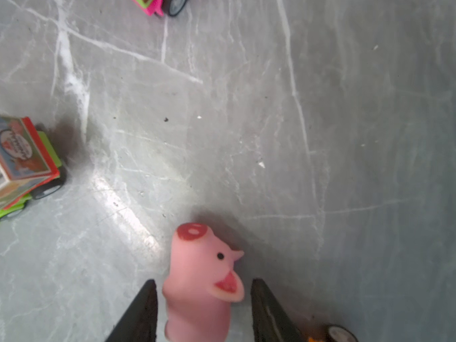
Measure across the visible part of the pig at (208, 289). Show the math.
Real size ~ 3.2 cm
Edge pixels: (165, 281), (243, 296)
Size in the image = sqrt((243 - 165)**2 + (296 - 281)**2) = 79 px
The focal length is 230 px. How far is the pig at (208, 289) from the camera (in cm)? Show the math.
Distance = focal length * real size / size in the image = 230 * 3.2 / 79 = 9.3 cm
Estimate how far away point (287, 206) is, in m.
0.107
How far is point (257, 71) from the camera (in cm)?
10.5
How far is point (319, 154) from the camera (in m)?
0.105
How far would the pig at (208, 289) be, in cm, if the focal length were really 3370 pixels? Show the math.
Distance = focal length * real size / size in the image = 3370 * 3.2 / 79 = 136.5 cm
